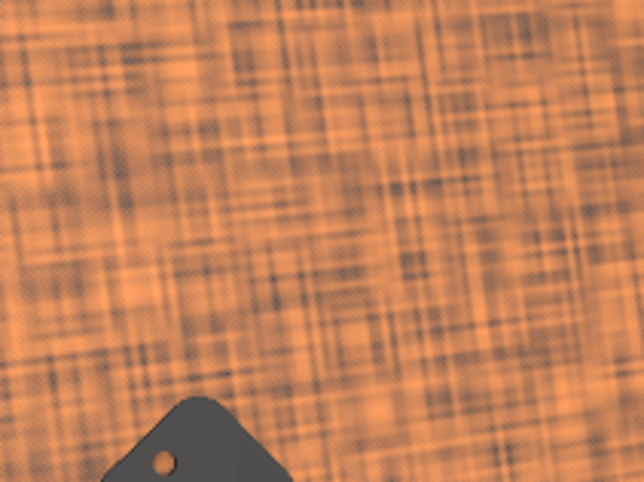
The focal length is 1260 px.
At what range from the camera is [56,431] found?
206 mm

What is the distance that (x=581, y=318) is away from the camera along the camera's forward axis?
234 millimetres

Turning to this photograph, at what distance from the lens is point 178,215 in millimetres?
216

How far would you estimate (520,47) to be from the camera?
0.238m

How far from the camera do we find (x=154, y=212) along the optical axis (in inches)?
8.48

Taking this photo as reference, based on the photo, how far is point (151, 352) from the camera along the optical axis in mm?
212

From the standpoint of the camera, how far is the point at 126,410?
0.210 meters
